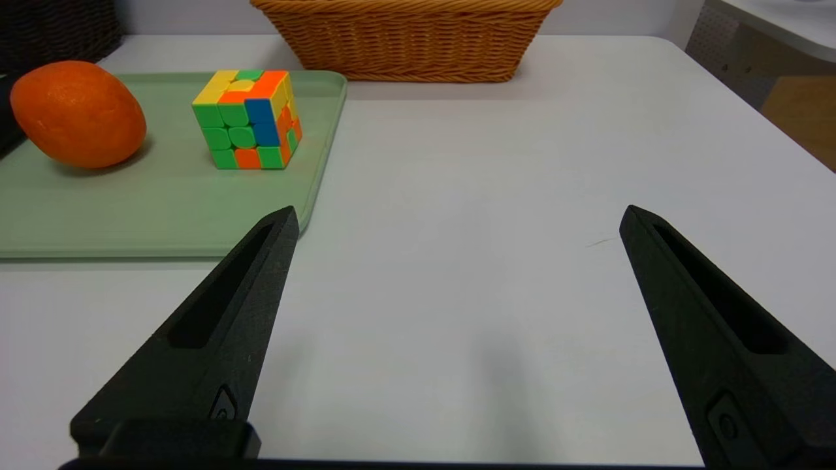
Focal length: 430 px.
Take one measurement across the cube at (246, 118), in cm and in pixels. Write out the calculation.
Actual size ≈ 7.5 cm
Opposite edges: (246, 70), (247, 169)
Size in pixels = sqrt((247 - 246)^2 + (169 - 70)^2) = 99 px
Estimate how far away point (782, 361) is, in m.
0.07
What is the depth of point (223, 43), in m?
0.55
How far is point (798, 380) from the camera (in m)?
0.07
